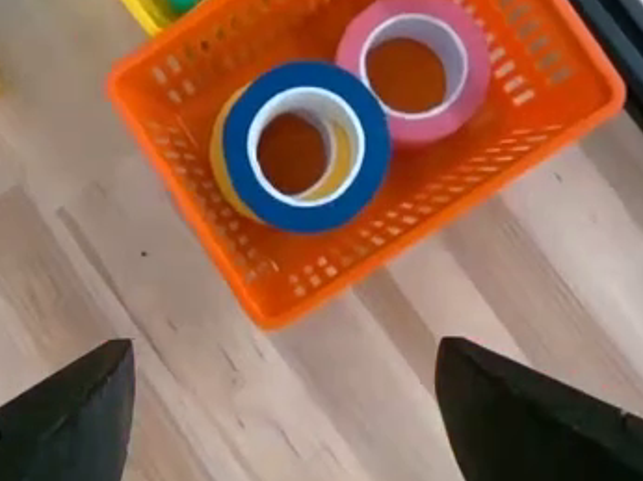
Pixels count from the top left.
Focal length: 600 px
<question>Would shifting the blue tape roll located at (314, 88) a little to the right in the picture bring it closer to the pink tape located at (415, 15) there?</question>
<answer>yes</answer>
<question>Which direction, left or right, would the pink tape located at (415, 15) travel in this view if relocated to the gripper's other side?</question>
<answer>left</answer>
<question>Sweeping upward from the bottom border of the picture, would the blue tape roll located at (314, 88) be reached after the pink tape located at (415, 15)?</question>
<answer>no</answer>
